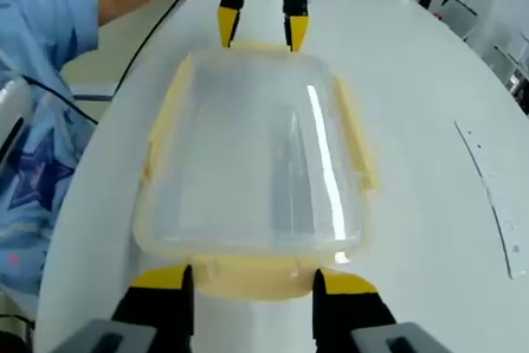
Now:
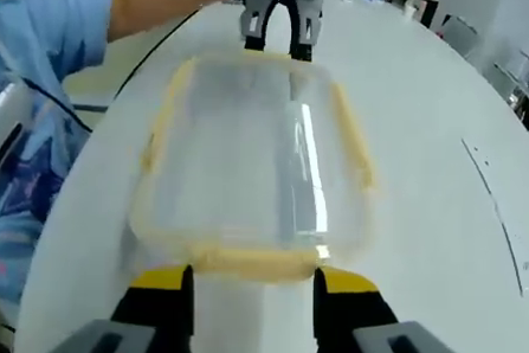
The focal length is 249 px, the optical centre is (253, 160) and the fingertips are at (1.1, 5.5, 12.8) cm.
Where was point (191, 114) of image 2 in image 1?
[189, 117]
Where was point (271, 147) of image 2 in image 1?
[268, 146]
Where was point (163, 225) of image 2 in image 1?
[165, 234]
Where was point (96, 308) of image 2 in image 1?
[106, 305]
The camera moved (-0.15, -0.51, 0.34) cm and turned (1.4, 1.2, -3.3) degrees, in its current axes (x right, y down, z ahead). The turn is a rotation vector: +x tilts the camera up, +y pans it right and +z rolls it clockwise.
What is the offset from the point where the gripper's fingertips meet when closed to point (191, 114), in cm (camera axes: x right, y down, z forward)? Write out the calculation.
Match in image 1: (189, 117)
Lens distortion: small
With the camera's turn undone = (189, 117) rotated by (-1.4, -1.2, 3.3) degrees = (186, 119)
Parallax in x = 186 - 191 = -5 px, too small to triangulate
Depth ~ 23.6 cm
Right of the camera ~ -6.1 cm
Down from the camera ~ -4.6 cm
From the fingertips = (right, down, depth) - fingertips = (-6.1, -4.6, 23.6) - (1.1, 5.5, 12.8) = (-7.2, -10.1, 10.8) cm
Between the fingers? no
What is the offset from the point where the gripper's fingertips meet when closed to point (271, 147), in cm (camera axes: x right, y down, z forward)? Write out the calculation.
Match in image 1: (268, 146)
Lens distortion: small
With the camera's turn undone = (268, 146) rotated by (-1.4, -1.2, 3.3) degrees = (263, 153)
Parallax in x = 263 - 271 = -8 px, too small to triangulate
Depth ~ 22.0 cm
Right of the camera = (x - centre x) * depth / focal length = (271 - 253) * 22.0 / 249 = 1.6 cm
Down from the camera = (y - centre y) * depth / focal length = (147 - 160) * 22.0 / 249 = -1.1 cm
From the fingertips = (right, down, depth) - fingertips = (1.6, -1.1, 22.0) - (1.1, 5.5, 12.8) = (0.5, -6.6, 9.2) cm
Between the fingers? no
